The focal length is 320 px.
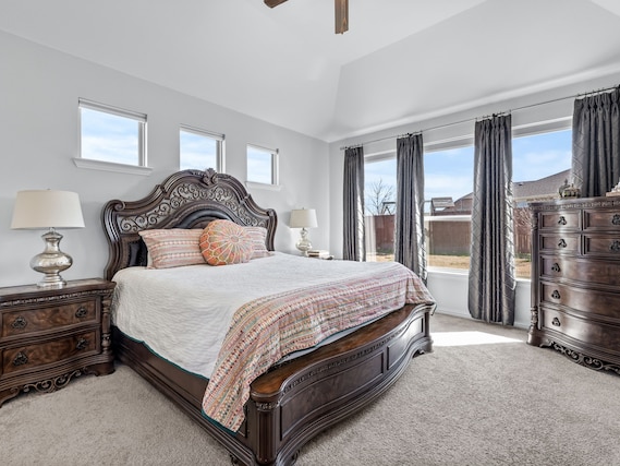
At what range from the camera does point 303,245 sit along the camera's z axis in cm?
484

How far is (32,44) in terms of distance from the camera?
8.89 ft

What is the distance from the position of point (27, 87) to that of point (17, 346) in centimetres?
208

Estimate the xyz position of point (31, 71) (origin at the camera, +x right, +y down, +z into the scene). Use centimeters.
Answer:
(-235, -136, 270)

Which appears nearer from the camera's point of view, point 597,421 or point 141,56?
point 597,421

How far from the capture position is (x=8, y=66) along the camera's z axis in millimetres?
2601

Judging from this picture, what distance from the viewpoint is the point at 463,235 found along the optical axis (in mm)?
4379

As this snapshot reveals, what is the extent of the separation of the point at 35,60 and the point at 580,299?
5.12m

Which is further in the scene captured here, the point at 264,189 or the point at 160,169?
the point at 264,189

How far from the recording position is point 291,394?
1565 millimetres

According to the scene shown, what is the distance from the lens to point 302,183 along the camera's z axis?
5228 mm

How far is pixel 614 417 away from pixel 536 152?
288cm

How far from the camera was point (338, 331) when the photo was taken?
2004 millimetres

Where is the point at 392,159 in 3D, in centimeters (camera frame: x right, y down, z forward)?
(133, -117, 509)

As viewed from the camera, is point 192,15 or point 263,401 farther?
point 192,15

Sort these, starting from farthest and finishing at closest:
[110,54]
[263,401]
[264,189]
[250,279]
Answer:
[264,189]
[110,54]
[250,279]
[263,401]

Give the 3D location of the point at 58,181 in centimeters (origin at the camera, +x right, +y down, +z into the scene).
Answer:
(-223, -45, 284)

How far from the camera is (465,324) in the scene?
152 inches

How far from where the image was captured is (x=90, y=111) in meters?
3.12

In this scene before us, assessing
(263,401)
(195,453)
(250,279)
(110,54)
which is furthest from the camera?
(110,54)

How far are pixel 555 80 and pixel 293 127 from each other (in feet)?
10.9

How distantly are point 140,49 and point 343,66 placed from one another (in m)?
2.51

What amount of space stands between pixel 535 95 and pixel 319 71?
103 inches
